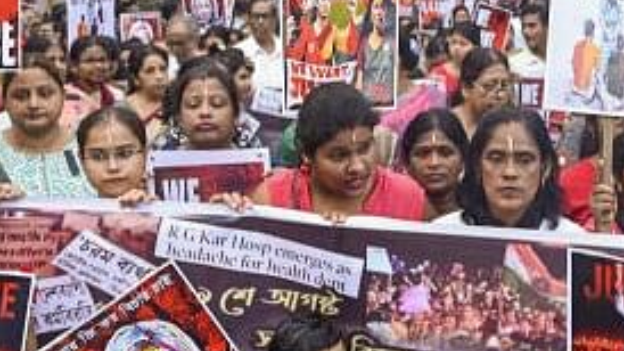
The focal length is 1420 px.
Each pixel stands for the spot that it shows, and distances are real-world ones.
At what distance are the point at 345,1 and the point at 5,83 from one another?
169 cm

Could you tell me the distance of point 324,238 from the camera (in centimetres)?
373

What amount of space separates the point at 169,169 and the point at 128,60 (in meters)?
3.39

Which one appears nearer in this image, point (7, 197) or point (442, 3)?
point (7, 197)

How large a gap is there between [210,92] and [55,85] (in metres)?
0.62

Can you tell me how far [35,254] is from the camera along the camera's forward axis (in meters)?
3.86

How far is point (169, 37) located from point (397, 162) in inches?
199

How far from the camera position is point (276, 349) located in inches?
139

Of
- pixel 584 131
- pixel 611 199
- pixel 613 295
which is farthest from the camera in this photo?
pixel 584 131

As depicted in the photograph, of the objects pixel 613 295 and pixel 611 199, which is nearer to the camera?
pixel 613 295

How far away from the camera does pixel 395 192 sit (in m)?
4.37

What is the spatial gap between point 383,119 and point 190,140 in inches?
84.5

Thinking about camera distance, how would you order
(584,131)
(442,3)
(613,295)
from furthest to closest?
(442,3) > (584,131) > (613,295)

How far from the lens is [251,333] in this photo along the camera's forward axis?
12.4 ft

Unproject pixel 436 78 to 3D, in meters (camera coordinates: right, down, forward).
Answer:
(0.83, -0.65, 9.51)

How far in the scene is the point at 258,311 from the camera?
3.78 m

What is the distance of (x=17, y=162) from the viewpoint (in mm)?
5431

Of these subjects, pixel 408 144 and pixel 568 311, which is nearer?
pixel 568 311

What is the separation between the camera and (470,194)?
4.13m

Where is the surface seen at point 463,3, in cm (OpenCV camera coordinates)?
(166, -188, 1557)

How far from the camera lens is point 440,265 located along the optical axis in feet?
12.0

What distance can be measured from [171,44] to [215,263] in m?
7.13

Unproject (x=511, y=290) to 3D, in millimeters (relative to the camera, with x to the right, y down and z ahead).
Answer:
(510, 294, 3603)
